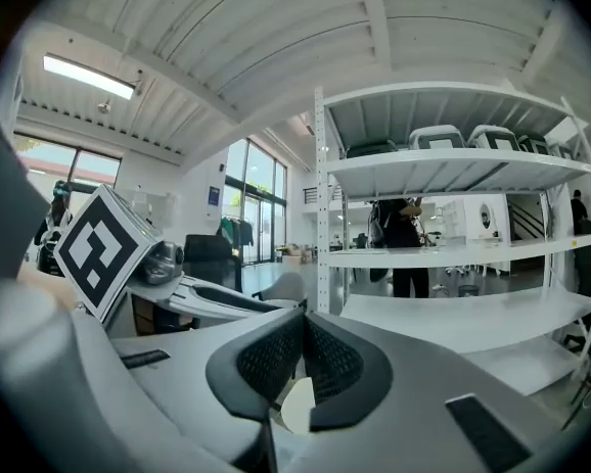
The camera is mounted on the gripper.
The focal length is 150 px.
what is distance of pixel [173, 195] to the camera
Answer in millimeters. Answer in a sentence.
The camera sees pixel [173, 195] at a depth of 2687 millimeters.
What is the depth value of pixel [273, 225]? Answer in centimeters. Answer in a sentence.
Pixel [273, 225] is at a depth of 600.4 centimeters.
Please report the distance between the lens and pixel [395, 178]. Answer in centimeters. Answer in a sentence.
Pixel [395, 178] has a depth from the camera of 73.0 centimeters.
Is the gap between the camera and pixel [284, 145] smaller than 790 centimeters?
yep
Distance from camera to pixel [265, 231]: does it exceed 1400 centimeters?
nope
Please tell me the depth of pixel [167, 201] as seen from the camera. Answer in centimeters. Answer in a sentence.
The depth of pixel [167, 201] is 237.6 centimeters.
